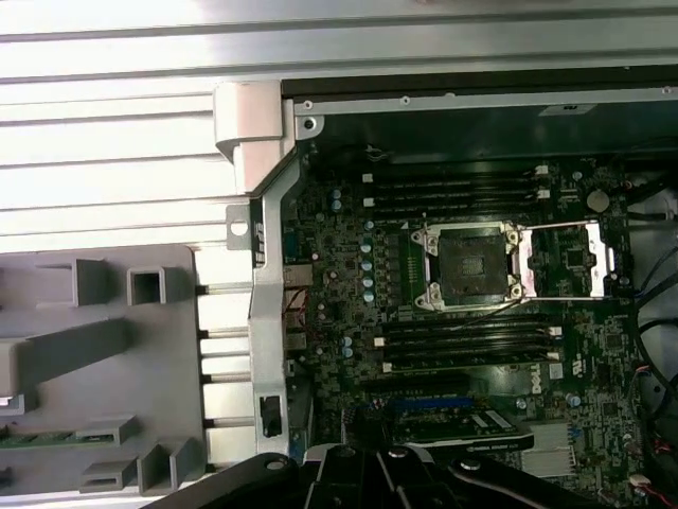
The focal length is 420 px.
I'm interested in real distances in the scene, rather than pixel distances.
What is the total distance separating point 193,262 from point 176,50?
196mm

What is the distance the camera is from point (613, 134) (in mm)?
295

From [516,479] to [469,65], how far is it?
0.381m

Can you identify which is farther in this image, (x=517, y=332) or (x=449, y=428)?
(x=517, y=332)

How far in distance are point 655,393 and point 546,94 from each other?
0.312 meters

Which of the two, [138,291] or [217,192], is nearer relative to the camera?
[138,291]

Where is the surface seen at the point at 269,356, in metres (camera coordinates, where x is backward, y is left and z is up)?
(-0.206, 0.033, -0.047)

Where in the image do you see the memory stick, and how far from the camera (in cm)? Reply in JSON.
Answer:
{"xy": [42, 437], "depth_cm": 35.2}

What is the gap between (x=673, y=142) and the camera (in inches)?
13.29

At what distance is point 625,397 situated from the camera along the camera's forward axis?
361 millimetres

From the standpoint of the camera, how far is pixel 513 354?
0.352 m

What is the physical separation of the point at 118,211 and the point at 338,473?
355mm

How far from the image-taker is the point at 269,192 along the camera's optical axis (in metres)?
0.225

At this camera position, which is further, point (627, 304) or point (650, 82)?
point (627, 304)

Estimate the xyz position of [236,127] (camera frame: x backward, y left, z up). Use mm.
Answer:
(-210, 51, 66)

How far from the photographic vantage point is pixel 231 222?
0.736ft

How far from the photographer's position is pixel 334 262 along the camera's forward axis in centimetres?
35.9

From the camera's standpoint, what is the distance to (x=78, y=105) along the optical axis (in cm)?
37.9
